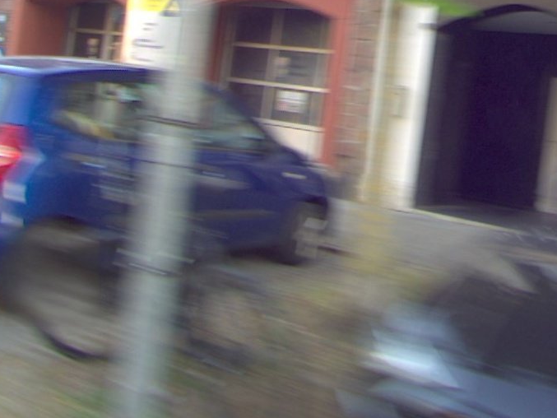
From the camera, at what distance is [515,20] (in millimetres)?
10160

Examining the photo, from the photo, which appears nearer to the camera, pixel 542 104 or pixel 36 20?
pixel 542 104

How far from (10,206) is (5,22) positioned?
40.8 ft

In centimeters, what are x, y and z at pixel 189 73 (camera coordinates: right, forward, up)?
(-37, 365, 57)

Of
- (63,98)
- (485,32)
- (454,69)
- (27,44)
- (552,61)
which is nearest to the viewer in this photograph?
(63,98)

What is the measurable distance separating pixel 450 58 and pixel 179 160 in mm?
7336

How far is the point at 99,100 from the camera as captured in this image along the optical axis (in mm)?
5765

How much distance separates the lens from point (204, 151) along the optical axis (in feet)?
20.3

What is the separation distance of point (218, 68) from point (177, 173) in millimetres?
10577

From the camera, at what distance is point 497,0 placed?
30.4 feet

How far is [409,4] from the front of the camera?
4.31 m

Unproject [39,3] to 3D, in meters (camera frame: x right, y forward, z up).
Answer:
(-4.35, 16.22, 3.73)

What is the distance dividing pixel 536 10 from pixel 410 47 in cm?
499

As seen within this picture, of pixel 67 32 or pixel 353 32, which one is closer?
pixel 353 32

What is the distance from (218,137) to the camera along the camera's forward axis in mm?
7026

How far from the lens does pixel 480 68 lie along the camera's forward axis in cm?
1197

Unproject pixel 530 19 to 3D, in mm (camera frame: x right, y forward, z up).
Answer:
(3194, 9862, 2329)

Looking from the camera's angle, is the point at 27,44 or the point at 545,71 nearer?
the point at 545,71

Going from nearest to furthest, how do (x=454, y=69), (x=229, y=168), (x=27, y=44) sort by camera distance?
1. (x=229, y=168)
2. (x=454, y=69)
3. (x=27, y=44)

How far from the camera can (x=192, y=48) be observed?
143 inches

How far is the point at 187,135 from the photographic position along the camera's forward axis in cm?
367

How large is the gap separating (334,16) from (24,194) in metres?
6.69

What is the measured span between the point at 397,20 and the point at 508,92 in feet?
24.8
